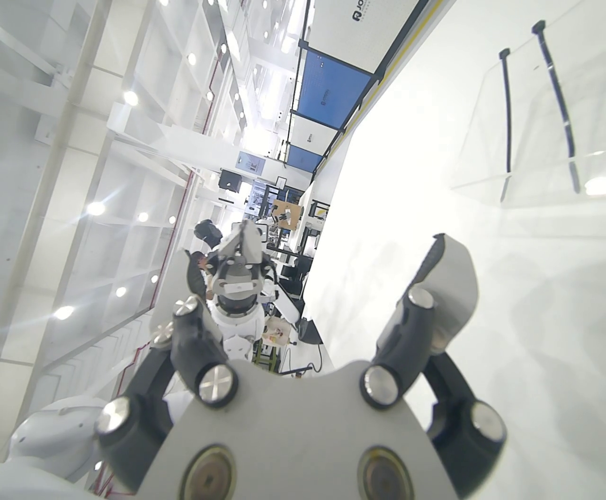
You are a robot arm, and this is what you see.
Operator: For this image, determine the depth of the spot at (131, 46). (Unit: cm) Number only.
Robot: 255.4
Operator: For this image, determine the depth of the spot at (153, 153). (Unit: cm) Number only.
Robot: 316.9
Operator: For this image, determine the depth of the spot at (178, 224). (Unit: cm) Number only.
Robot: 425.8
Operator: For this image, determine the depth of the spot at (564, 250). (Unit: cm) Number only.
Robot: 11.7
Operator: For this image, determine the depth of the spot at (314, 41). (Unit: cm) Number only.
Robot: 226.9
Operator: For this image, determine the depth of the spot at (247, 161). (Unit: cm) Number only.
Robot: 352.8
